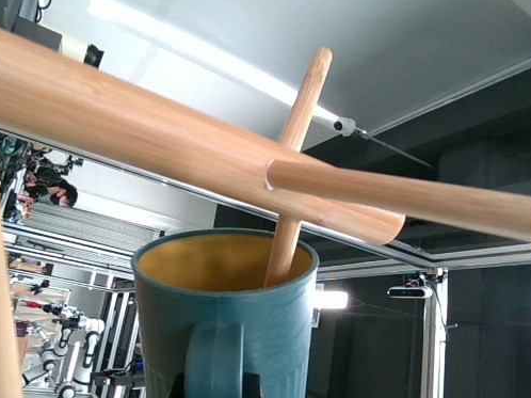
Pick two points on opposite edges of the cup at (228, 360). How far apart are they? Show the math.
True size ≈ 6.2 cm
Edges: (144, 360), (307, 360)
Size in pixels = 307 - 144 = 163 px
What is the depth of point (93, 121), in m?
0.11
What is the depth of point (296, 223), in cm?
16.1
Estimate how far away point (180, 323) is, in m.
0.14
